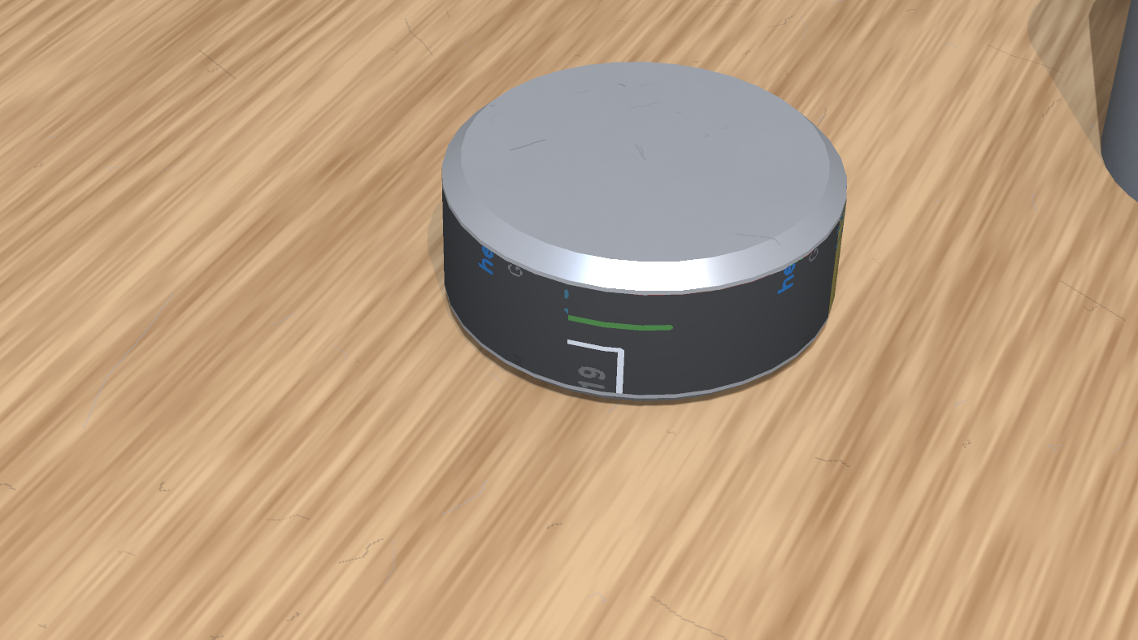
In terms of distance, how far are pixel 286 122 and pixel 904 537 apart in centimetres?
19.6

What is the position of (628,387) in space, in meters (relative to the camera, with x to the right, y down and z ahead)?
(0.012, 0.013, 0.398)

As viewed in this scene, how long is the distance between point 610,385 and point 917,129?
13.5 centimetres

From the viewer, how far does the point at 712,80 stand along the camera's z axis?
0.439 meters

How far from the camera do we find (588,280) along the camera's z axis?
385 mm

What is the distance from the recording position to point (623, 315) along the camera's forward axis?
15.25 inches

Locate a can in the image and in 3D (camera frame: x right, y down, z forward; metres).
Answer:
(642, 230), at (0.015, -0.018, 0.393)

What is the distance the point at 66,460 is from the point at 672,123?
0.472 feet

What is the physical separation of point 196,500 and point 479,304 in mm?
70

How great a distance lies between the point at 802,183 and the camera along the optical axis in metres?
0.407

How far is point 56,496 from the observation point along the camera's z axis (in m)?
0.379

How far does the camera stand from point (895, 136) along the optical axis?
488 millimetres

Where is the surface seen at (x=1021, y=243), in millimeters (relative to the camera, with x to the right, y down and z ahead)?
(103, -18, 453)

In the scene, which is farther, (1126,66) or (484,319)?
(1126,66)

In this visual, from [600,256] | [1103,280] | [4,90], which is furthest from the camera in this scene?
[4,90]

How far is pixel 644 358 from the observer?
393 millimetres

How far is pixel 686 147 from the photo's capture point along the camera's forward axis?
16.42 inches

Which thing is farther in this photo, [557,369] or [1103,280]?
[1103,280]
